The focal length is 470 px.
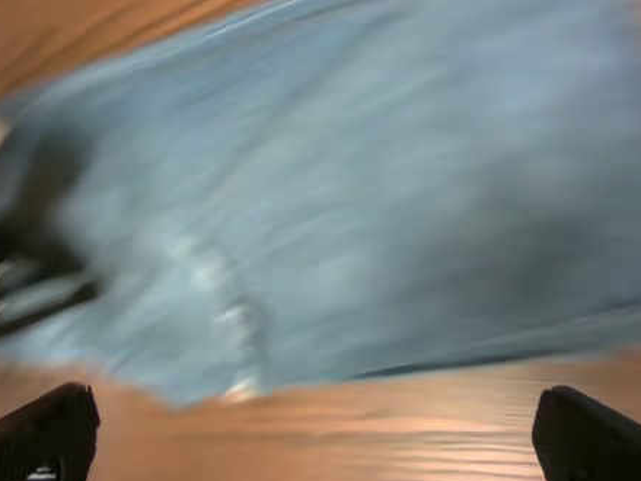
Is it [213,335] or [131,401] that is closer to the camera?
[213,335]

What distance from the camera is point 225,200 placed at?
1.058ft

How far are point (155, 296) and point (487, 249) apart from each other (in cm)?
24.5

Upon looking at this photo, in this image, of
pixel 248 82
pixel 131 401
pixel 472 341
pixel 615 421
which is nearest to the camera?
pixel 615 421

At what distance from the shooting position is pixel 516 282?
0.258 metres

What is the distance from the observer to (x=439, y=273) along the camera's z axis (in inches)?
10.77

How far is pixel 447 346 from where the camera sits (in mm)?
279

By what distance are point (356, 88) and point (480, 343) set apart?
0.536 feet

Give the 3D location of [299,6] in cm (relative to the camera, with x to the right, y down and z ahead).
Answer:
(-1.3, -13.9, 27.8)

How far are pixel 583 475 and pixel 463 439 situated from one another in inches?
8.76

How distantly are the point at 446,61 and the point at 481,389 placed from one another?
7.32 inches

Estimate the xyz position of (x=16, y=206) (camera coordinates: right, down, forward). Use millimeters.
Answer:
(-263, -30, 403)

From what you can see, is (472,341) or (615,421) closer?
(615,421)

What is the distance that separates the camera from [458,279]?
27.0 centimetres

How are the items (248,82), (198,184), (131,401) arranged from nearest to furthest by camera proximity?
(248,82)
(198,184)
(131,401)

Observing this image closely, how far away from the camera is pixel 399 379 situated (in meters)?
0.295

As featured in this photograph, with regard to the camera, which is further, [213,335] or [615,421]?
[213,335]

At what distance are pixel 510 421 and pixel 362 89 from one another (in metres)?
0.210

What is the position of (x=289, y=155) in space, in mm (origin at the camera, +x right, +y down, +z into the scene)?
(-20, -54, 298)

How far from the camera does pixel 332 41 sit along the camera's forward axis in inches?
10.80

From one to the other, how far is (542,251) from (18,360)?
46.6 cm

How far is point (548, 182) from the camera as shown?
243 mm

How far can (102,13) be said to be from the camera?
33.6 cm
